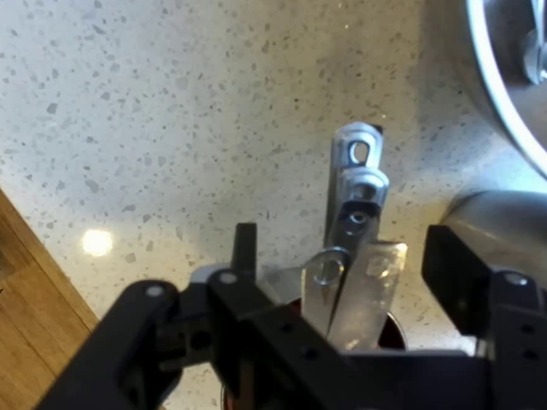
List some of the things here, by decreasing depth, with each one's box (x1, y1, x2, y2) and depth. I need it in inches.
metal kitchen utensil: [256, 267, 303, 304], 9.1 in
metal kitchen utensil: [325, 167, 389, 256], 6.6 in
metal kitchen utensil: [327, 242, 407, 351], 6.1 in

